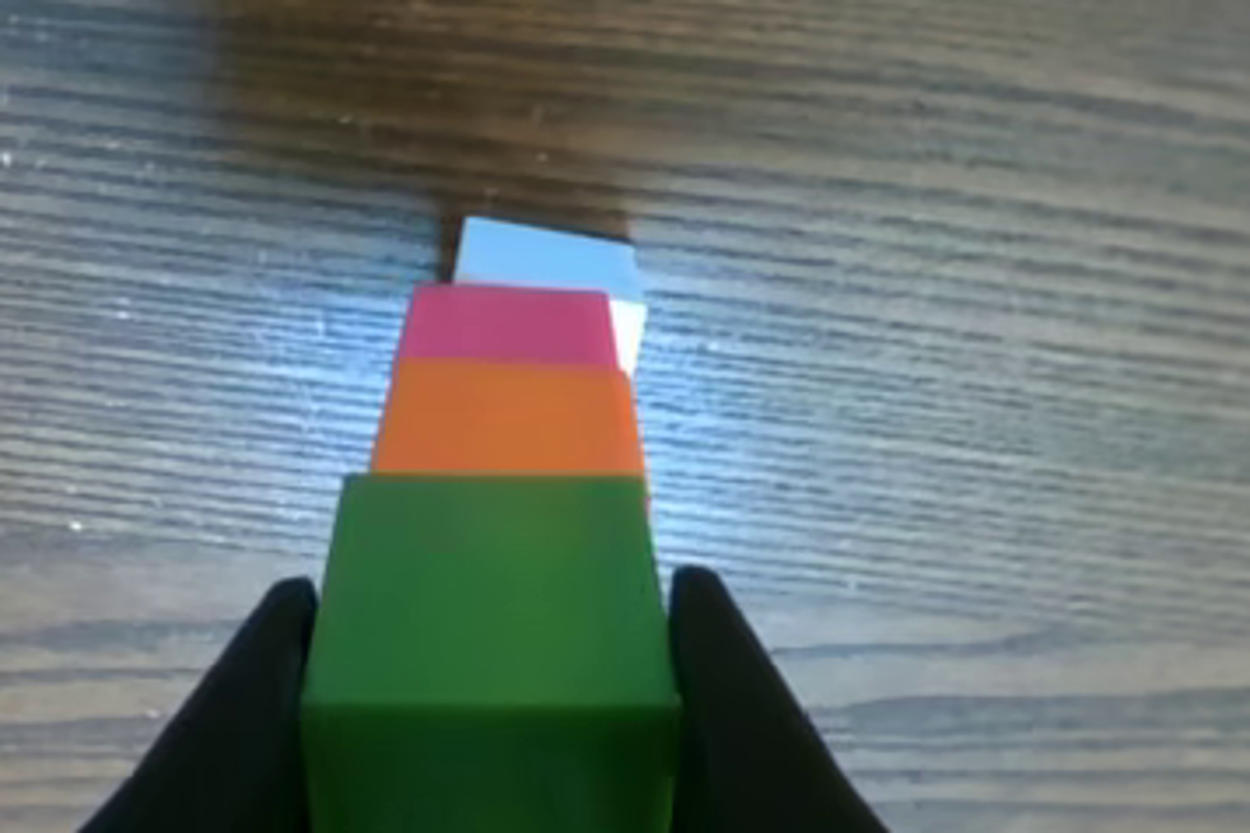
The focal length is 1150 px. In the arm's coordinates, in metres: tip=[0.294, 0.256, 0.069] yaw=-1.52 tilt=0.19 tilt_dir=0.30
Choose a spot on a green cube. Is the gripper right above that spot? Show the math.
Green cube: at (495, 729)
Going straight down, the gripper lands at: (467, 651)
Gap right in the image ≈ 0.003 m
Gap up in the image ≈ 0.007 m, after correcting for the viewing angle (in raw pixels, the point is below the landing spot)
Image right, in the arm's axes = (cos(yaw), sin(yaw)) = (cos(-1.52), sin(-1.52)) = (0.051, -0.999)
Image up, in the arm's axes = (-sin(yaw), cos(yaw)) = (0.999, 0.051)
Move = gap right * image right + gap up * image up = 0.003 * (0.051, -0.999) + 0.007 * (0.999, 0.051) = (0.007, -0.003) m
New position = tip + move = (0.294, 0.256) + (0.007, -0.003) = (0.301, 0.253) m
Length of the move = sqrt(0.007^2 + (-0.003)^2) = 0.008 m
Lined up (within 0.02 m)? 0.008 < 0.02, so yes
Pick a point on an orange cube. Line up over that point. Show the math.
Orange cube: at (512, 418)
Going straight down, the gripper lands at: (467, 651)
Gap right in the image ≈ 0.004 m
Gap up in the image ≈ 0.014 m
Image right, in the arm's axes = (cos(yaw), sin(yaw)) = (cos(-1.52), sin(-1.52)) = (0.051, -0.999)
Image up, in the arm's axes = (-sin(yaw), cos(yaw)) = (0.999, 0.051)
Move = gap right * image right + gap up * image up = 0.004 * (0.051, -0.999) + 0.014 * (0.999, 0.051) = (0.014, -0.003) m
New position = tip + move = (0.294, 0.256) + (0.014, -0.003) = (0.308, 0.253) m
Length of the move = sqrt(0.014^2 + (-0.003)^2) = 0.014 m
Already lined up (within 0.02 m)? 0.014 < 0.02, so yes
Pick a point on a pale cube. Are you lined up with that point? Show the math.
Pale cube: at (544, 257)
Going straight down, the gripper lands at: (467, 651)
Gap right in the image ≈ 0.007 m
Gap up in the image ≈ 0.014 m
Image right, in the arm's axes = (cos(yaw), sin(yaw)) = (cos(-1.52), sin(-1.52)) = (0.051, -0.999)
Image up, in the arm's axes = (-sin(yaw), cos(yaw)) = (0.999, 0.051)
Move = gap right * image right + gap up * image up = 0.007 * (0.051, -0.999) + 0.014 * (0.999, 0.051) = (0.014, -0.006) m
New position = tip + move = (0.294, 0.256) + (0.014, -0.006) = (0.308, 0.250) m
Length of the move = sqrt(0.014^2 + (-0.006)^2) = 0.015 m
Lined up (within 0.02 m)? 0.015 < 0.02, so yes
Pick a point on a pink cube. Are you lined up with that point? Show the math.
Pink cube: at (523, 323)
Going straight down, the gripper lands at: (467, 651)
Gap right in the image ≈ 0.004 m
Gap up in the image ≈ 0.016 m
Image right, in the arm's axes = (cos(yaw), sin(yaw)) = (cos(-1.52), sin(-1.52)) = (0.051, -0.999)
Image up, in the arm's axes = (-sin(yaw), cos(yaw)) = (0.999, 0.051)
Move = gap right * image right + gap up * image up = 0.004 * (0.051, -0.999) + 0.016 * (0.999, 0.051) = (0.016, -0.003) m
New position = tip + move = (0.294, 0.256) + (0.016, -0.003) = (0.310, 0.253) m
Length of the move = sqrt(0.016^2 + (-0.003)^2) = 0.016 m
Lined up (within 0.02 m)? 0.016 < 0.02, so yes
